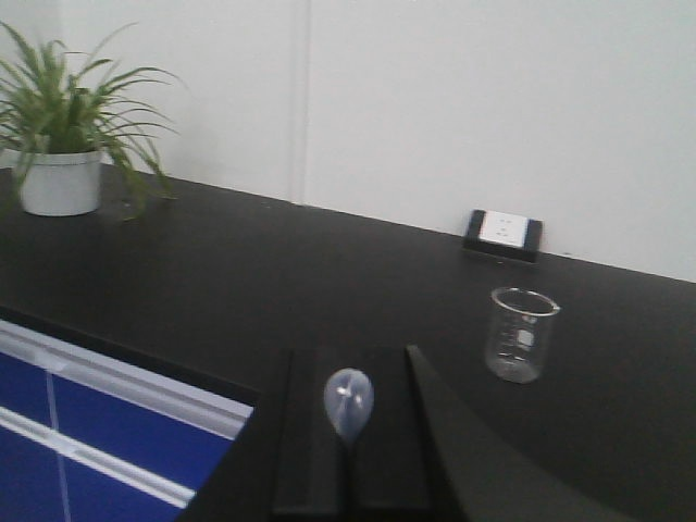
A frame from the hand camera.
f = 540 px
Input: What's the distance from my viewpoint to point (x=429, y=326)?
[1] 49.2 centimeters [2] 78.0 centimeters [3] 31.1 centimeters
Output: 2
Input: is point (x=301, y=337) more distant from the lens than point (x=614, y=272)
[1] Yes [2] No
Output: 2
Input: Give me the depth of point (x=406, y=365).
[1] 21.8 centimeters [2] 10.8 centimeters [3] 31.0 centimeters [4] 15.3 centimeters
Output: 2
